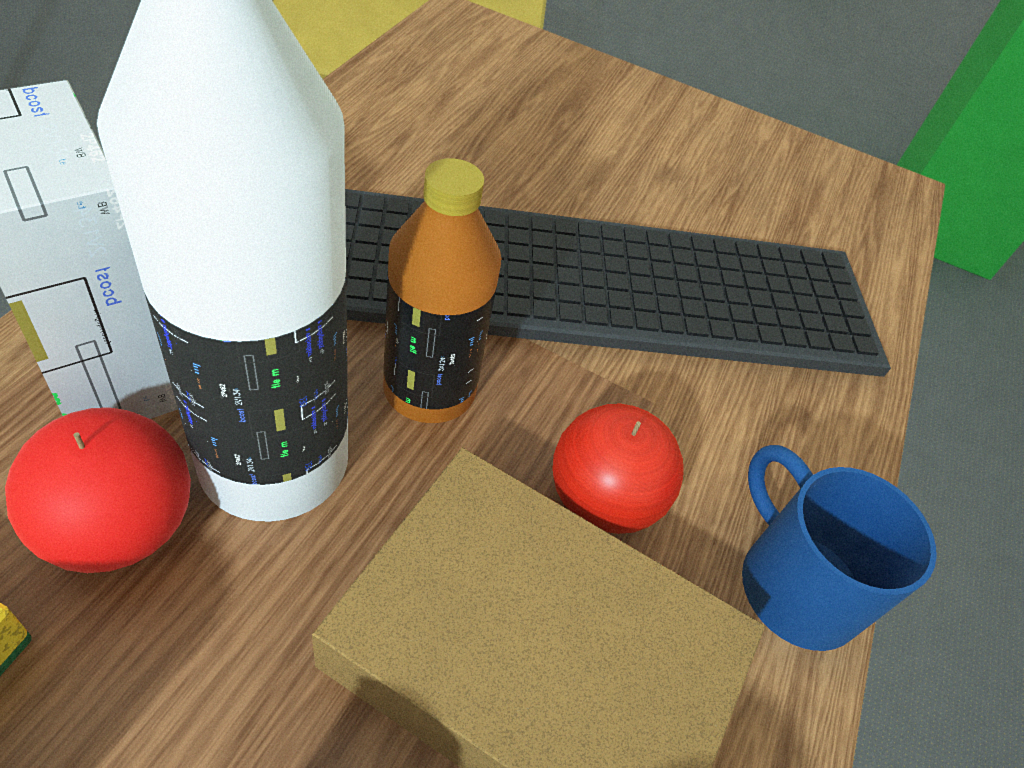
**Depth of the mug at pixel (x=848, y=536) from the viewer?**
47.6 centimeters

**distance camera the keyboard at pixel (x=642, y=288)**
59.7 centimeters

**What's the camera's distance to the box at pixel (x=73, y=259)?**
37.2 centimeters

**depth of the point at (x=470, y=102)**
75.0 centimeters

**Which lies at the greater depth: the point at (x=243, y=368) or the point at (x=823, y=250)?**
the point at (x=823, y=250)

